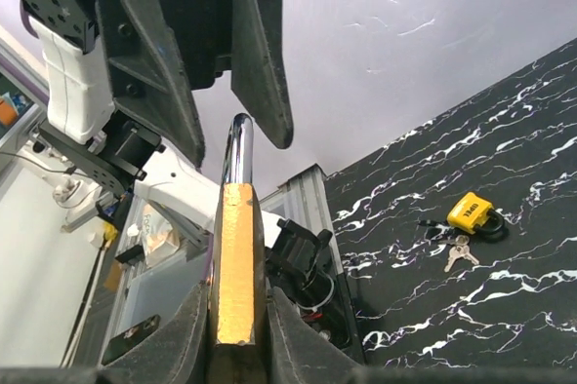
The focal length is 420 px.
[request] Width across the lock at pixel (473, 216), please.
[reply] 6.4cm
